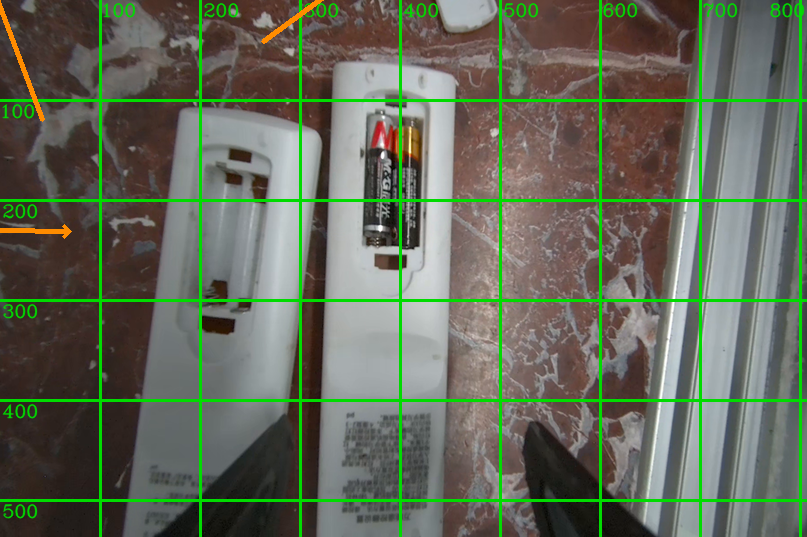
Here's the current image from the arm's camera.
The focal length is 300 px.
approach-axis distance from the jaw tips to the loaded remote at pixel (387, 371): 2.3 cm.
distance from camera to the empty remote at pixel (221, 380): 10.5 cm.
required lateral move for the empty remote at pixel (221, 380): Left.
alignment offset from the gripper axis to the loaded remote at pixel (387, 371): Left by 0.6 cm / up by 0.5 cm.
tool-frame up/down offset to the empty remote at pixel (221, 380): Up by 0.7 cm.
